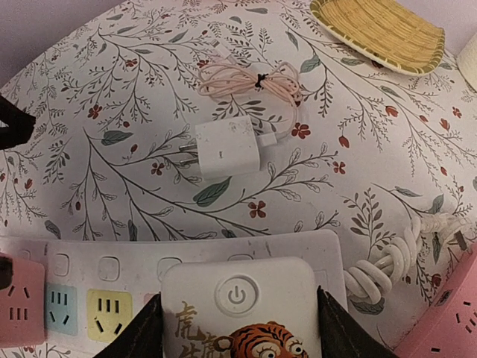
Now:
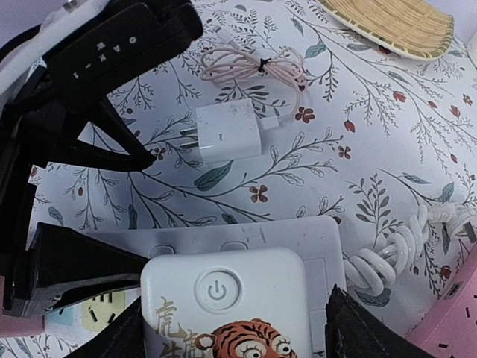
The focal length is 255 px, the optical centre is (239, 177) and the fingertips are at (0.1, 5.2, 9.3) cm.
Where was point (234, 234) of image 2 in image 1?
[240, 247]
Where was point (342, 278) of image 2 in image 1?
[342, 289]
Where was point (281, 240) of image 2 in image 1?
[285, 253]
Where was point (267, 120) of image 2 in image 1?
[266, 137]
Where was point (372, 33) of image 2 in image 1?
[366, 49]
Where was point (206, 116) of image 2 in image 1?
[205, 133]
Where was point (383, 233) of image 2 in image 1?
[377, 245]
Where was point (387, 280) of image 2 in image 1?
[384, 290]
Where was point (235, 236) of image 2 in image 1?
[242, 249]
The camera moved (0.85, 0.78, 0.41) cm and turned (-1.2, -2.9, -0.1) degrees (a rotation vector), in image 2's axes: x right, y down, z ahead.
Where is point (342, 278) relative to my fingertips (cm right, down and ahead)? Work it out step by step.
Same point in image 1: (342, 289)
Lens distortion: too large to triangulate
Estimated depth: about 12.4 cm
Right of the camera: about 5.6 cm
Down from the camera: about 5.5 cm
From the fingertips = (right, down, depth) - fingertips = (5.6, 5.5, 12.4) - (0.1, 5.2, 9.3) = (5.5, 0.3, 3.1) cm
Would the fingertips close on that exact spot? no
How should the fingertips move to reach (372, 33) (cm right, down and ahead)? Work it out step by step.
Same point in image 1: (366, 49)
Lens distortion: too large to triangulate
Estimated depth: about 19.5 cm
Right of the camera: about 12.8 cm
Down from the camera: about -13.8 cm
From the fingertips = (right, down, depth) - fingertips = (12.8, -13.8, 19.5) - (0.1, 5.2, 9.3) = (12.7, -19.0, 10.2) cm
Would the fingertips close on that exact spot? no
